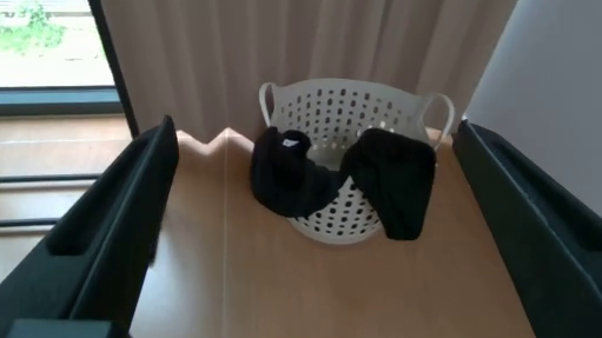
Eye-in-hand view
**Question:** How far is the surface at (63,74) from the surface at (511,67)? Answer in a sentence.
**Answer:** The surface at (511,67) lies at a distance from the surface at (63,74) of about 156.7 centimetres.

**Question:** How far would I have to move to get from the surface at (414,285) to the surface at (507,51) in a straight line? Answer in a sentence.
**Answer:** The estimated distance from the surface at (507,51) to the surface at (414,285) is 77.8 centimetres.

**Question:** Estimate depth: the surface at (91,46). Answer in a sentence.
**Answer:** In camera coordinates, the surface at (91,46) has a depth of 134.0 centimetres.

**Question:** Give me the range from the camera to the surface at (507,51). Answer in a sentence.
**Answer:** The depth at the surface at (507,51) is 114.5 centimetres.

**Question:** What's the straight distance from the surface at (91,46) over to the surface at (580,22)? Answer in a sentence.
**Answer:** In the real scene, the surface at (91,46) and the surface at (580,22) are separated by 151.2 centimetres, point to point.

